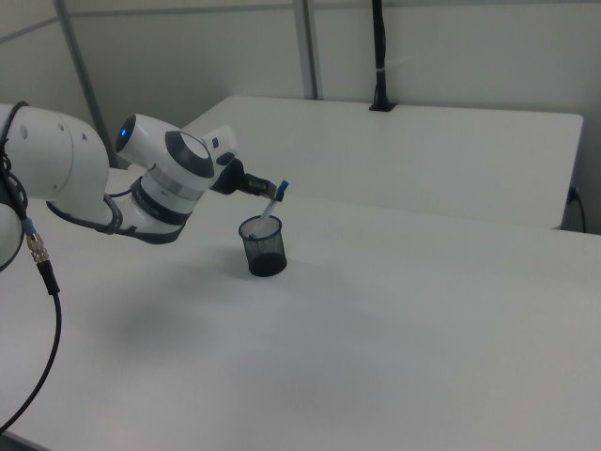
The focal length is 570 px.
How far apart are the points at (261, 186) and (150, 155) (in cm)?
24.3
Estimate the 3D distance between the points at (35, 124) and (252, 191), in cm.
51.5
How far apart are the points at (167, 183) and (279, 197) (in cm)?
31.8
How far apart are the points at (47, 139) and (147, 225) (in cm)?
27.8
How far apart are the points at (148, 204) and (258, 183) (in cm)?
24.5
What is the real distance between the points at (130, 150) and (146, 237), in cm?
14.1
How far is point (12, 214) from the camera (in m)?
0.568
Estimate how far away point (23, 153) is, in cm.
62.5
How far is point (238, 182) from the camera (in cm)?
106.7
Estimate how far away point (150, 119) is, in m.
0.947
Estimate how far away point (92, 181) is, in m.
0.717
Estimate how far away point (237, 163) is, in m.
1.069
